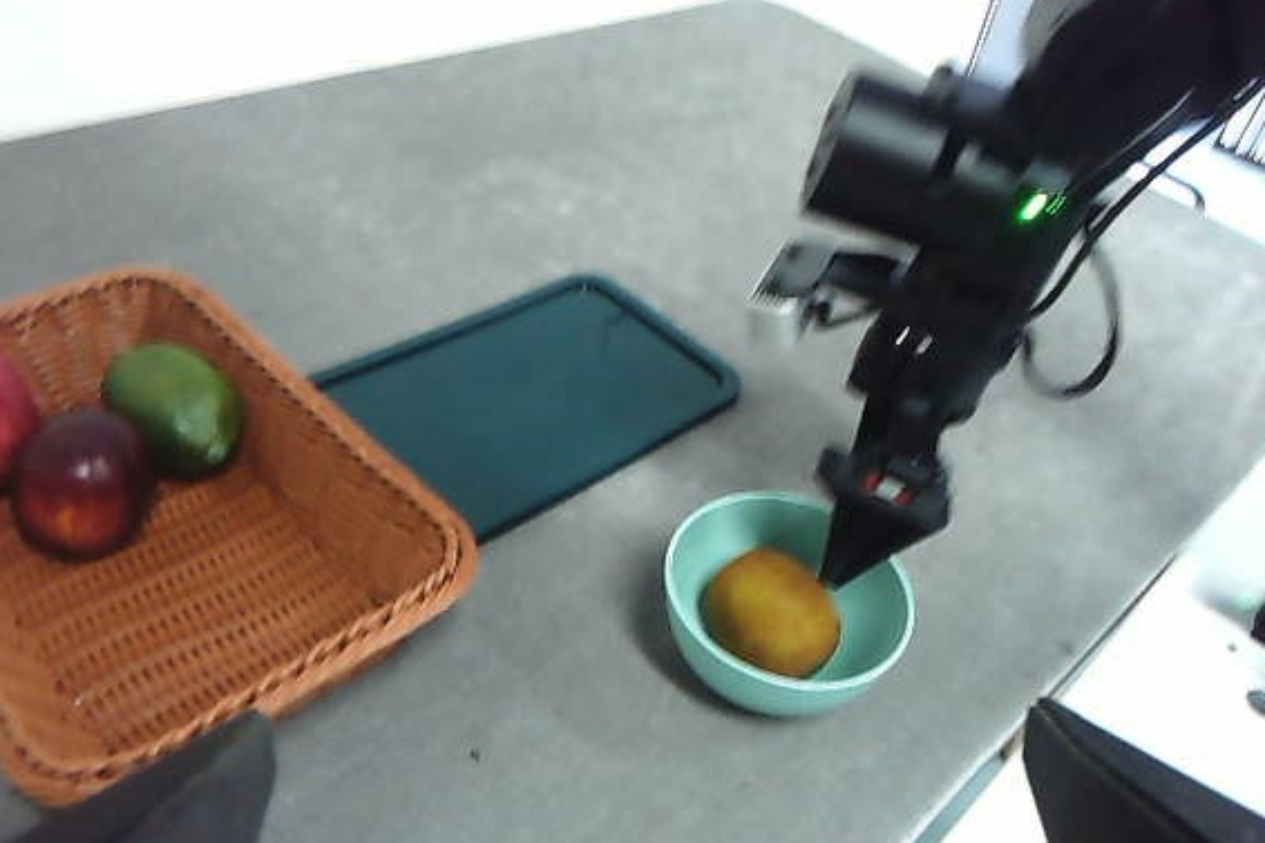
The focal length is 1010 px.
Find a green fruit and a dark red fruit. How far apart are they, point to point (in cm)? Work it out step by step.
Green fruit: at (177, 403), depth ~ 49.5 cm
Dark red fruit: at (74, 481), depth ~ 45.0 cm
Difference in the image plane ~ 4.5 cm
Depth difference = 49.5 - 45.0 = 4.5 cm
Total distance = sqrt(difference in the image plane**2 + depth difference**2) = sqrt(4.5**2 + 4.5**2) = 6.4 cm
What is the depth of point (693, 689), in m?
0.497
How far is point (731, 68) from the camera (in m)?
1.067
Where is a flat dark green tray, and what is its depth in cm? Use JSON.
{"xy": [530, 394], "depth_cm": 63.3}
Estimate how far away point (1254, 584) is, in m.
0.608
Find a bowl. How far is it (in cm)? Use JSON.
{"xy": [790, 698], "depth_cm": 46.1}
